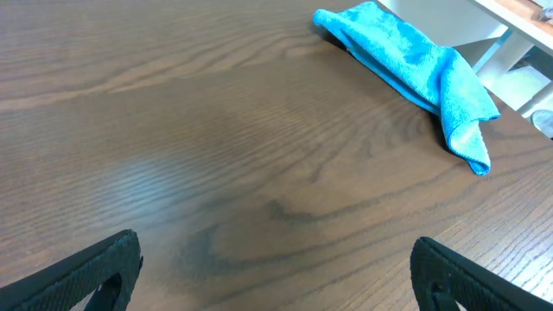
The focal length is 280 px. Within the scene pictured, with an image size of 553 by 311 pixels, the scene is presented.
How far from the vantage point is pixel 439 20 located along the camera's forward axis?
3.450 feet

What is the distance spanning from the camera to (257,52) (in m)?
0.380

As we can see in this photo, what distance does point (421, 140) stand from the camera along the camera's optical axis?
1.104ft

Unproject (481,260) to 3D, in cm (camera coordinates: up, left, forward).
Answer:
(-9.9, -19.3, 25.7)

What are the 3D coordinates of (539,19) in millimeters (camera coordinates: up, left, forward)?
(310, -611, 642)

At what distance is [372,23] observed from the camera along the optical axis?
0.431 meters

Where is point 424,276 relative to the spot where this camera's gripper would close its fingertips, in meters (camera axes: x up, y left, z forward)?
(-0.004, -0.048, -0.007)

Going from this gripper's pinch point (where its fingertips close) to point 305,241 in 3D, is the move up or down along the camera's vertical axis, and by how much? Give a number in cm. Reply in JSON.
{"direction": "down", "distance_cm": 4.0}

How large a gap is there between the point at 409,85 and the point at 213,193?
0.280m

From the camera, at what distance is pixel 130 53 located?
0.333 meters

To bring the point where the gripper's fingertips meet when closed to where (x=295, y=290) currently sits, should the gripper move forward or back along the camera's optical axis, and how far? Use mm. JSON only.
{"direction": "forward", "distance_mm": 120}

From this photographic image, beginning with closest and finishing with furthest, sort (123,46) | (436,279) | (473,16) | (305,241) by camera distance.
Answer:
(436,279) → (305,241) → (123,46) → (473,16)

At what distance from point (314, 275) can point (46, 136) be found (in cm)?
26.5

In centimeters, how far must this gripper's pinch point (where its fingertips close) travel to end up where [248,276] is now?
13.5

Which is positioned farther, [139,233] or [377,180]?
[377,180]

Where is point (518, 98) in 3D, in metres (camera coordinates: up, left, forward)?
(0.333, -1.466, 1.667)

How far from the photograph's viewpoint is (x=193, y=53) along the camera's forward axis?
0.354 meters

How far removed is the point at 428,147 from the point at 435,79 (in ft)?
0.324

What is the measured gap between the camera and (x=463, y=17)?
3.654 feet

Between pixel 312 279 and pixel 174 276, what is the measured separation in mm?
106

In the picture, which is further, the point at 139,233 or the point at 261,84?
the point at 261,84

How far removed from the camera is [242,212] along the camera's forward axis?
244 mm

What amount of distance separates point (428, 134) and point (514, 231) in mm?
132

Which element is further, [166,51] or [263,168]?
[166,51]

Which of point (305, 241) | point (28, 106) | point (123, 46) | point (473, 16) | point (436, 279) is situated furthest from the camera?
point (473, 16)

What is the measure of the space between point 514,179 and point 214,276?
1.160 feet

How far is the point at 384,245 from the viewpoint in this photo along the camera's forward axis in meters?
0.250
